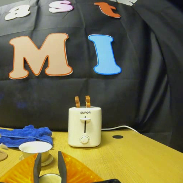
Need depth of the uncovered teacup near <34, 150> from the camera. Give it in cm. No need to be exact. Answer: ~25 cm
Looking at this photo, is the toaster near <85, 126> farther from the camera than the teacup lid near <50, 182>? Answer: Yep
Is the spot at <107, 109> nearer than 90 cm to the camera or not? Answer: Yep
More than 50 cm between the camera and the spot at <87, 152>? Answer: Nope
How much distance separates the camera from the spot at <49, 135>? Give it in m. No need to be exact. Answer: ~0.45 m
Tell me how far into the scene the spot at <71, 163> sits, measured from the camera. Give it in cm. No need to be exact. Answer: ~10 cm
